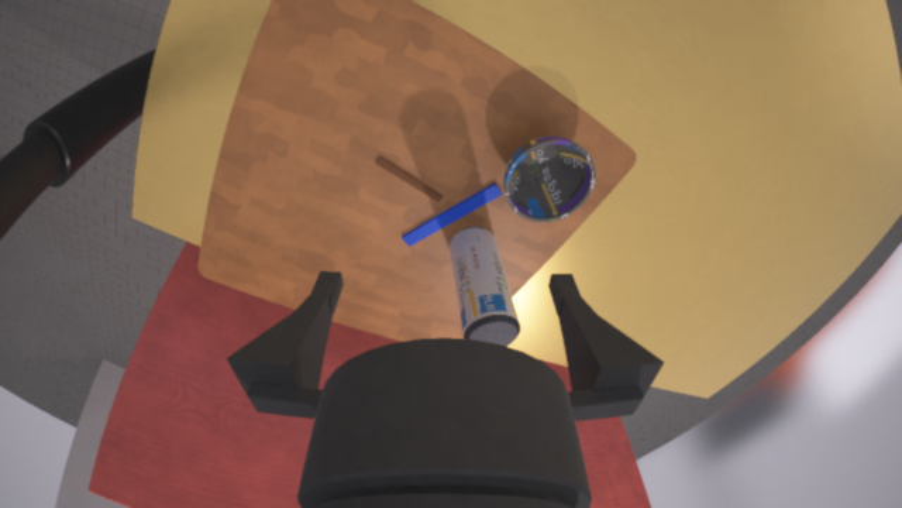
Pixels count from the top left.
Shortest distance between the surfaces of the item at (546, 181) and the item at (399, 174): 0.067 m
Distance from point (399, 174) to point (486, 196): 0.094 m
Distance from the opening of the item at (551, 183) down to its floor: 0.038 m
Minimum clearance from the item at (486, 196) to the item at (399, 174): 0.015 m
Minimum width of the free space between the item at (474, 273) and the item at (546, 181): 0.051 m
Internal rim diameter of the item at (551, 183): 0.083 m
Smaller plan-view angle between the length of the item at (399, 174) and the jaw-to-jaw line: 39 degrees
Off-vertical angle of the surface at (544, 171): 90 degrees
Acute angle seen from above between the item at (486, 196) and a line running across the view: 32 degrees
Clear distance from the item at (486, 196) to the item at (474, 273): 0.014 m
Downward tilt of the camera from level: 48 degrees
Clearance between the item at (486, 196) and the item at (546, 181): 0.019 m
